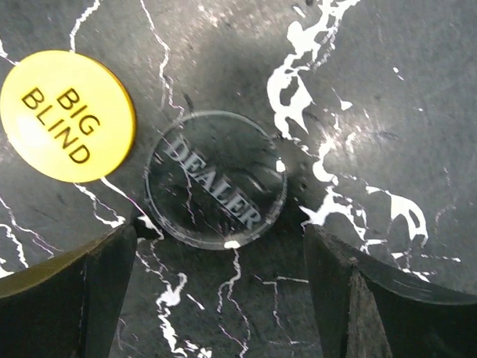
The side-to-side move that centers the gripper on the yellow button located at (67,115) is 5.6 cm to the left.
The axial distance from the jaws to the yellow button located at (67,115) is 2.3 cm.
